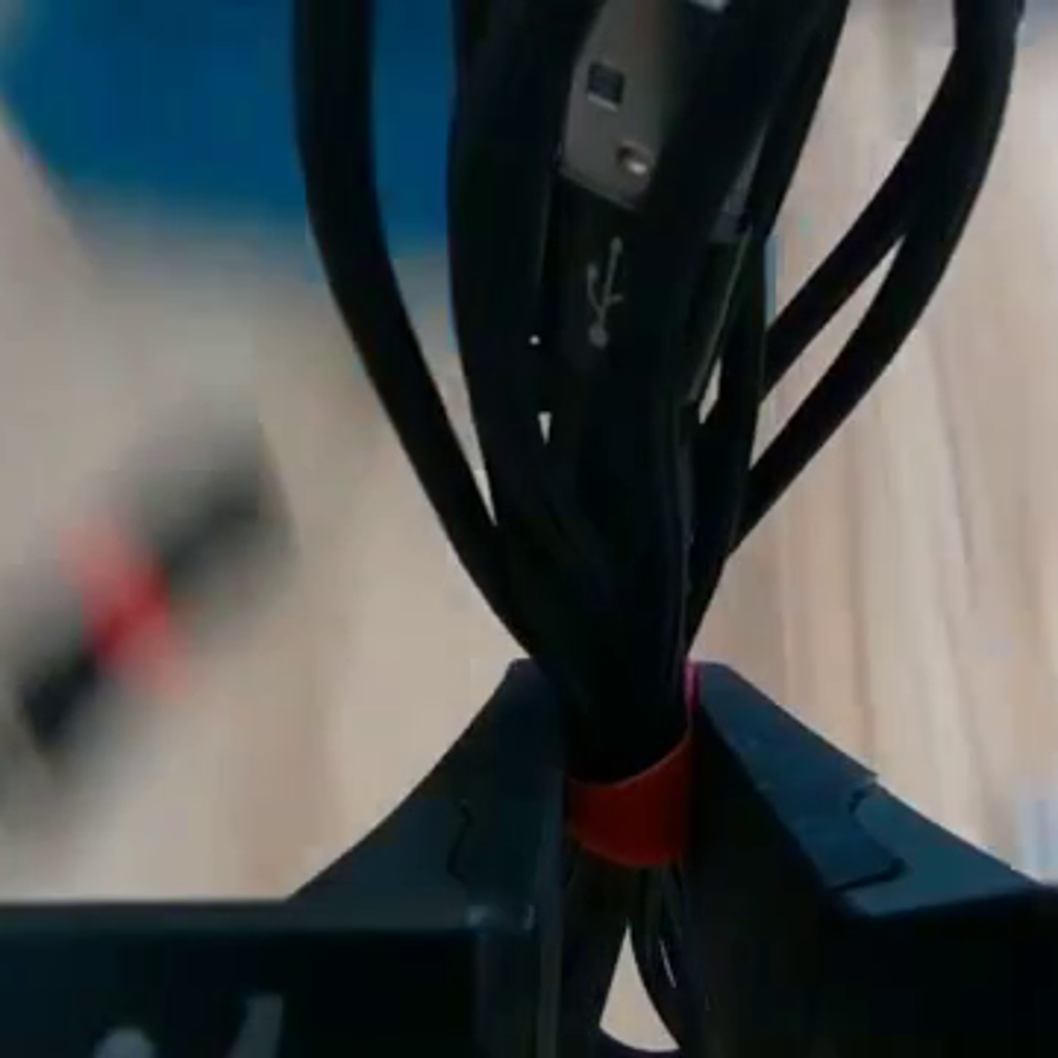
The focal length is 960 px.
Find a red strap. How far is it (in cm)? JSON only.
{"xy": [113, 568], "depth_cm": 29.8}
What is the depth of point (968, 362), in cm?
37.8
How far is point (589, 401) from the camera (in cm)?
7.9
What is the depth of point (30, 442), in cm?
31.4
